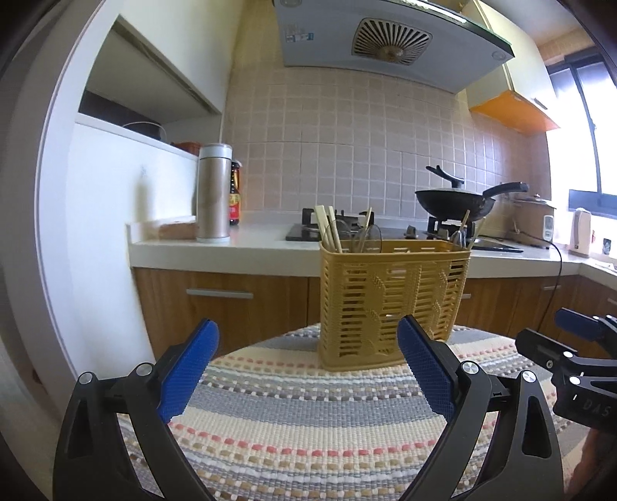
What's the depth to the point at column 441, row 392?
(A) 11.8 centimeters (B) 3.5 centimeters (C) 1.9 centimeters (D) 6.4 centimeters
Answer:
D
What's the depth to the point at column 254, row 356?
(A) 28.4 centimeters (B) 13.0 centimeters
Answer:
A
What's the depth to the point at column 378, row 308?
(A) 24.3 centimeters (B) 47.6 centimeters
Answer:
A
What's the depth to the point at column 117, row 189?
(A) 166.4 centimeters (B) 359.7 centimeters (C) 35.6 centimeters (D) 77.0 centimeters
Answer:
C
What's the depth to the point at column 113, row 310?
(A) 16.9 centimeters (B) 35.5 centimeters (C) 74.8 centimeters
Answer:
B
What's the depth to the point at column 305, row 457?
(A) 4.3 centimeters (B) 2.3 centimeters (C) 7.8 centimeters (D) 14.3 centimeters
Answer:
D
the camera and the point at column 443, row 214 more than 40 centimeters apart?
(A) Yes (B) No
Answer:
A
